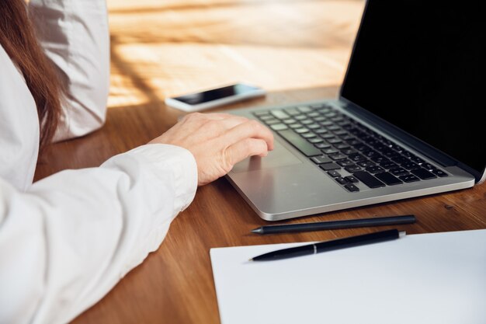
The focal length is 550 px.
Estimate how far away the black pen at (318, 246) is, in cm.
61.6
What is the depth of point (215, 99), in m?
1.138
